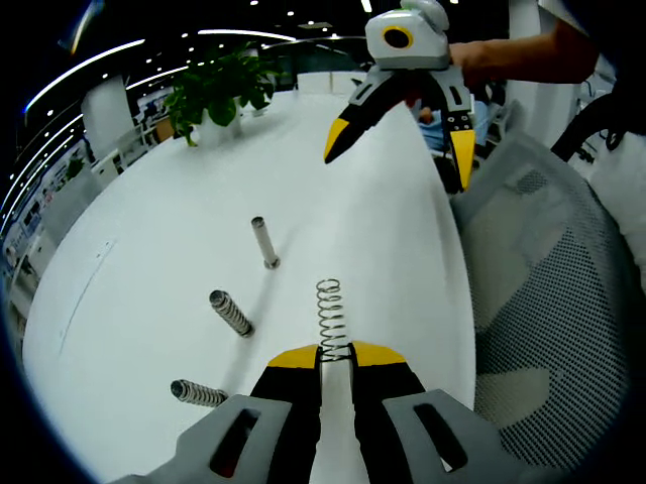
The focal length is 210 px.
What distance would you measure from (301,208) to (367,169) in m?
0.149

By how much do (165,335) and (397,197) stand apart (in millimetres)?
345

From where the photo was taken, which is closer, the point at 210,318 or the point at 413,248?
the point at 210,318

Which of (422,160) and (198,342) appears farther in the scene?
(422,160)

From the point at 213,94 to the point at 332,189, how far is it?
16.68 inches

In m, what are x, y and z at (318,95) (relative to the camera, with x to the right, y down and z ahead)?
(-0.076, -0.921, 1.069)

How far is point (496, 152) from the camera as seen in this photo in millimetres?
211

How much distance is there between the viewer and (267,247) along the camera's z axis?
0.201m

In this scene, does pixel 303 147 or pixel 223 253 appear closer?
pixel 223 253

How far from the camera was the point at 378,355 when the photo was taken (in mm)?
89

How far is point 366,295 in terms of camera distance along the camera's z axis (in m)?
0.193

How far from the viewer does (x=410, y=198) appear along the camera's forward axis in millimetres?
295

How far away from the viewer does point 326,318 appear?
0.572ft

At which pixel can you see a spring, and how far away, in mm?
(330,318), 174 mm

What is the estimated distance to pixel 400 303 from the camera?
0.187m

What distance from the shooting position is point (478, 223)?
233 mm

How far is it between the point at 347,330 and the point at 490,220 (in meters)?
0.219

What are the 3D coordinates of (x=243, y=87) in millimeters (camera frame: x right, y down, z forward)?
(-232, -423, 418)

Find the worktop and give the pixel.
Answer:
[132,292]
